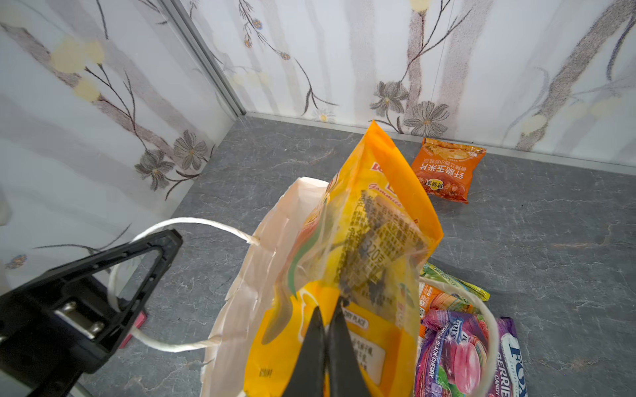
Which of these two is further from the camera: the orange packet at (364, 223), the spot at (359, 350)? the orange packet at (364, 223)
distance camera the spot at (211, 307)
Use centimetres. around 46.8 centimetres
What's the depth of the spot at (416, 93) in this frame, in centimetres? around 51.2 centimetres
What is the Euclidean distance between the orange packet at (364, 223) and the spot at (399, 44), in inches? around 18.0 inches
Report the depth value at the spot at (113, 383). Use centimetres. around 43.8 centimetres
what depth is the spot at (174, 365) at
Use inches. around 17.0 inches
